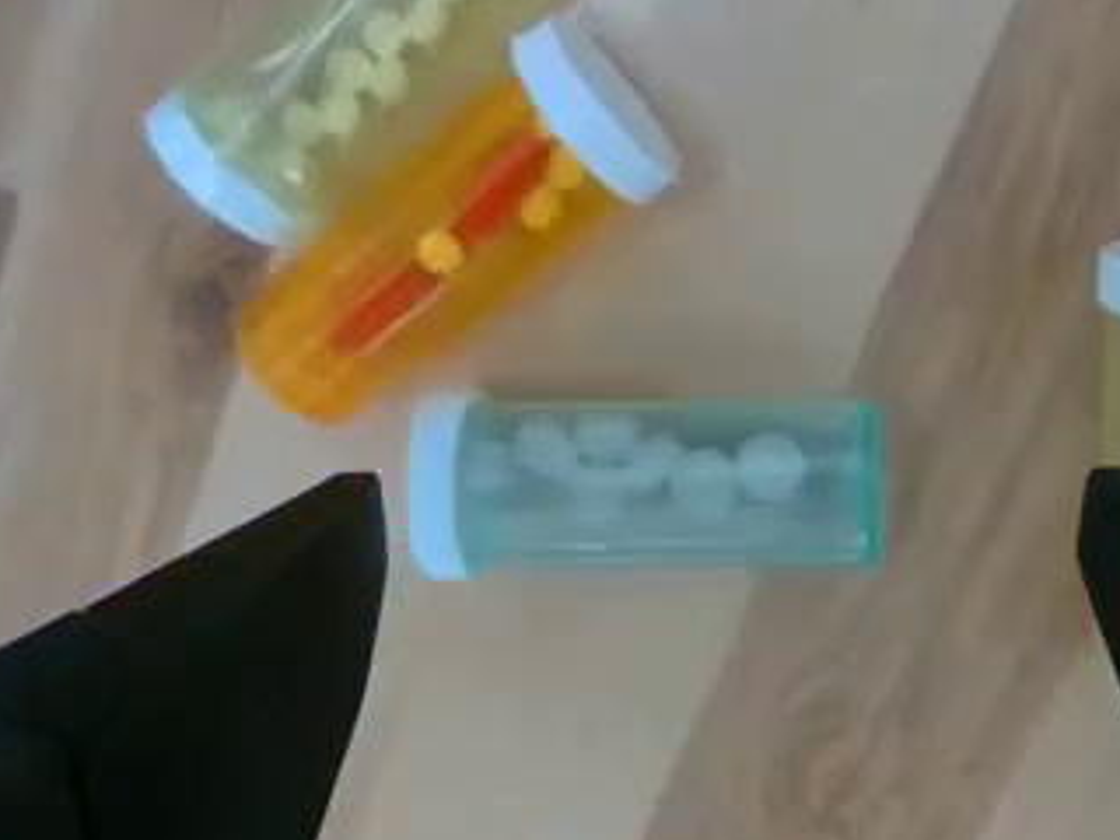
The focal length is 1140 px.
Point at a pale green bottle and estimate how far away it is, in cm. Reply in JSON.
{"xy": [649, 488], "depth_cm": 15.7}
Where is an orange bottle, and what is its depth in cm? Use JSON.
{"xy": [449, 257], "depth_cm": 15.8}
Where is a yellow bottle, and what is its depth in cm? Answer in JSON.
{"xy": [365, 26], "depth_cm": 15.9}
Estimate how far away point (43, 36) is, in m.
0.175
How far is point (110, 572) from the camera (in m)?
0.190
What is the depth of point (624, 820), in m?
0.182
